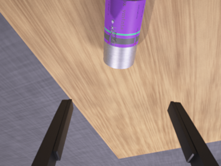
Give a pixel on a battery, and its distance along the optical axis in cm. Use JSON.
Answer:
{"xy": [122, 31], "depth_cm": 12.6}

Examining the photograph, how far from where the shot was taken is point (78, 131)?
0.281 metres

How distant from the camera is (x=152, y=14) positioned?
14.8cm

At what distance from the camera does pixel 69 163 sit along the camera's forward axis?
37.3 cm

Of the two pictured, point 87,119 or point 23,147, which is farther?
point 23,147

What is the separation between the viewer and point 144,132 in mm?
287

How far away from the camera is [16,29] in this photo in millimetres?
156

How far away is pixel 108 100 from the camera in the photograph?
0.744 ft

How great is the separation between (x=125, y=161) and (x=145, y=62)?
0.286m

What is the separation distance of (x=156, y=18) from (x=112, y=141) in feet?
0.788

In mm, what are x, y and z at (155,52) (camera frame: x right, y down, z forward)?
(52, -35, 176)

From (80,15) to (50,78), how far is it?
0.092m

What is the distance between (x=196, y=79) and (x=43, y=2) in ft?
0.657

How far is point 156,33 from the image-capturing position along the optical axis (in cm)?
16.1

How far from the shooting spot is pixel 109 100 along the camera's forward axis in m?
0.227

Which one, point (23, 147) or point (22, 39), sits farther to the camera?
point (23, 147)

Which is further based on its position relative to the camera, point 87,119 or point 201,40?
point 87,119

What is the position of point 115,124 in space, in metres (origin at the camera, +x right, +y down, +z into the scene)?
(0.009, 0.072, 0.267)
